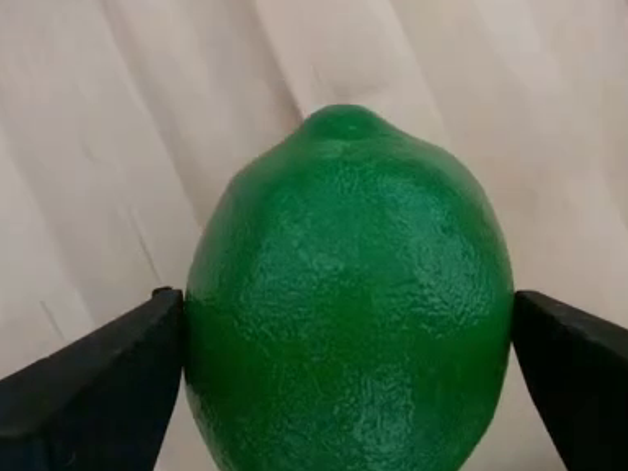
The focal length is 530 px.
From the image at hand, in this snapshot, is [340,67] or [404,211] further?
[340,67]

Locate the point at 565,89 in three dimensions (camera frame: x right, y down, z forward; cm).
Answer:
(9.3, -5.4, 19.4)

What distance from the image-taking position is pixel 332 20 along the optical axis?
0.184 meters

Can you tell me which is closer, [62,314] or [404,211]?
[404,211]

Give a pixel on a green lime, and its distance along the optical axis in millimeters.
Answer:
[349, 314], 86 millimeters

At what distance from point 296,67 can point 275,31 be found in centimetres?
1.4

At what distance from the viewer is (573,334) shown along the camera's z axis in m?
0.087

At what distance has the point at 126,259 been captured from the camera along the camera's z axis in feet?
0.591

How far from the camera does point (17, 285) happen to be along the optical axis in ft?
0.579

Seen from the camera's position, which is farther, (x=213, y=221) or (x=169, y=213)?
(x=169, y=213)

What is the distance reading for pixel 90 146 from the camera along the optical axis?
17.7cm

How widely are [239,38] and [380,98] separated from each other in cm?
5.3

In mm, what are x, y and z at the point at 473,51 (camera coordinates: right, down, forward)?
(58, -67, 190)

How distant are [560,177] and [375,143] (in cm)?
12.3

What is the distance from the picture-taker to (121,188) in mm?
179

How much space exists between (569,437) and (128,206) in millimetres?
146

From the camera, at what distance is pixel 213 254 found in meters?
0.097

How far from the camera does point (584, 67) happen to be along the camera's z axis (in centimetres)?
19.5
